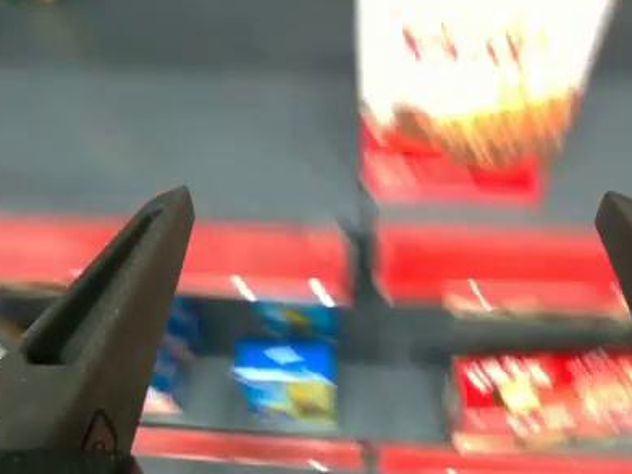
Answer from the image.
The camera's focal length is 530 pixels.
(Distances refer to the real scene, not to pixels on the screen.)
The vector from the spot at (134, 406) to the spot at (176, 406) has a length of 24.6 inches.
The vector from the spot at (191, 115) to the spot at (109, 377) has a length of 13.0 inches.
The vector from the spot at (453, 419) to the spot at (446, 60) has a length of 18.2 inches.
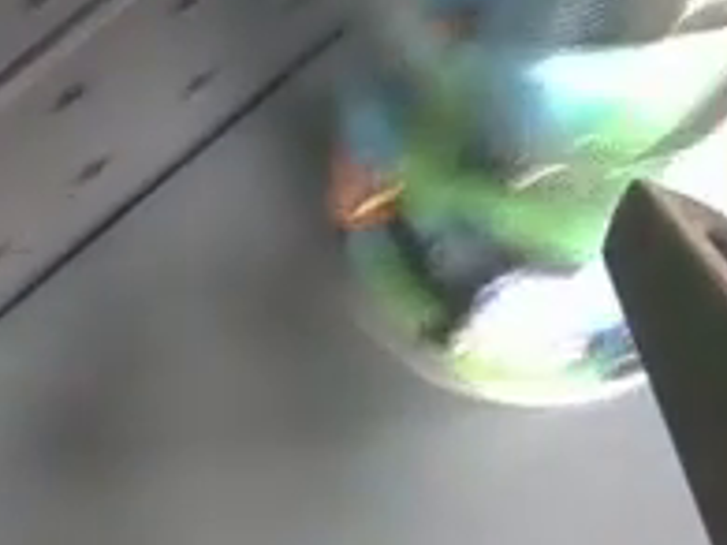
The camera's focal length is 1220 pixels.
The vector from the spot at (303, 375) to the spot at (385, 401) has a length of 0.6 inches.
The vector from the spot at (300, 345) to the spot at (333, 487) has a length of 1.1 inches.
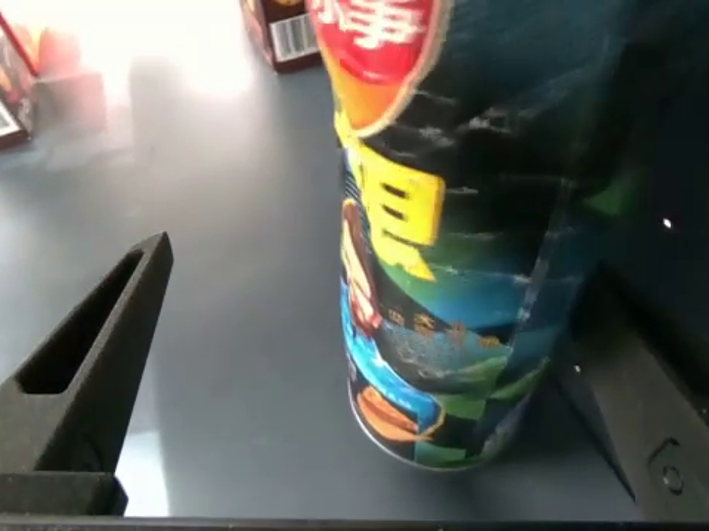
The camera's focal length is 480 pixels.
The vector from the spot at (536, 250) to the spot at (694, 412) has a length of 1.3 inches.
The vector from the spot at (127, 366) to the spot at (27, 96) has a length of 12.6 inches.
